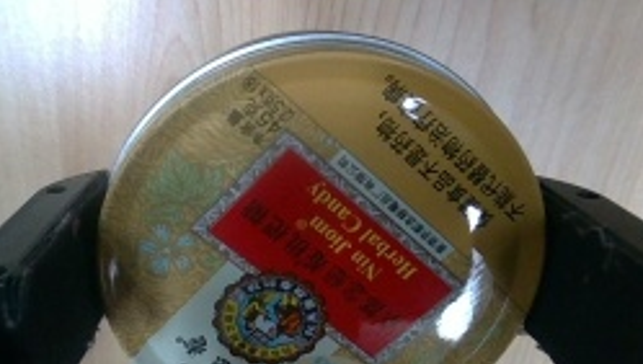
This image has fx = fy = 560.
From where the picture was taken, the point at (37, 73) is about 20 centimeters away.
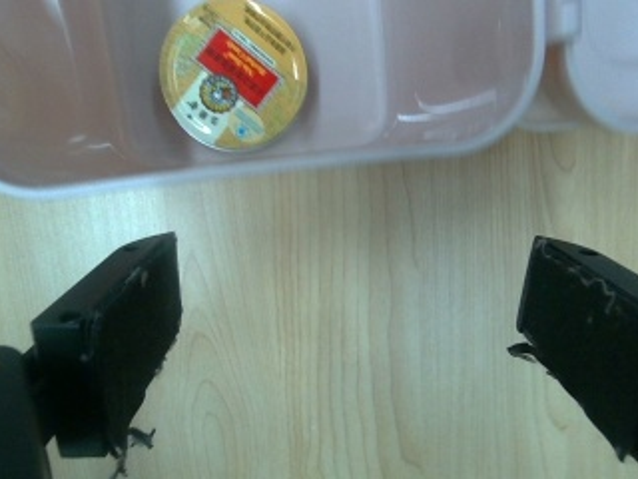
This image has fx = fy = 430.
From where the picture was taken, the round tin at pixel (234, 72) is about 20 centimeters away.
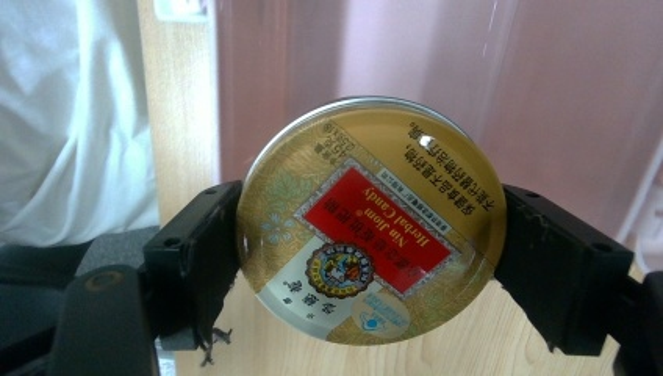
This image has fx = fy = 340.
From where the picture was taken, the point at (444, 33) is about 22 centimeters away.
